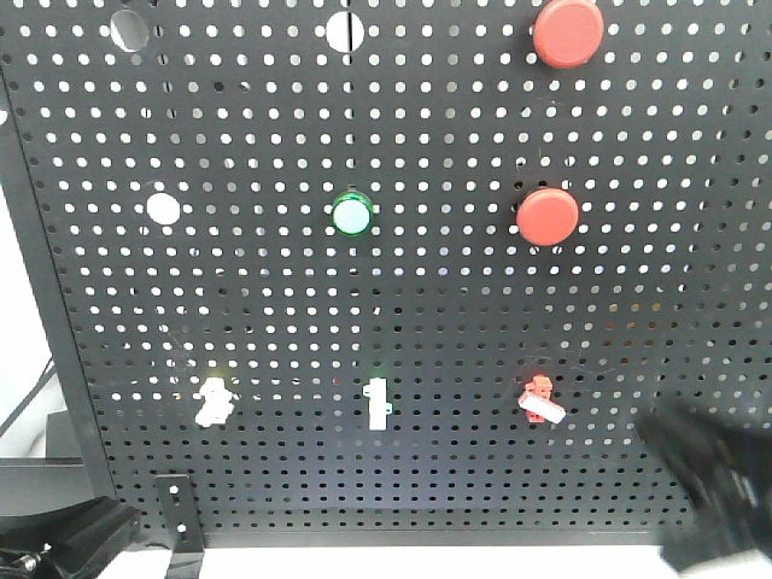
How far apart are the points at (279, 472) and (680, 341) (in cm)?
34.2
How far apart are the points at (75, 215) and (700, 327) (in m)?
0.458
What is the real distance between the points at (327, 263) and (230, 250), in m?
0.067
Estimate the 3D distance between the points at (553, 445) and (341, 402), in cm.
18.0
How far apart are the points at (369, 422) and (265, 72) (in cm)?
27.2
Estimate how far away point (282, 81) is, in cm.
36.3
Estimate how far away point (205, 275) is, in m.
0.421
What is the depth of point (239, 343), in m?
0.448
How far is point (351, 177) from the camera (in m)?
0.390
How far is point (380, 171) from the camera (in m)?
0.390
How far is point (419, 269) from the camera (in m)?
0.420
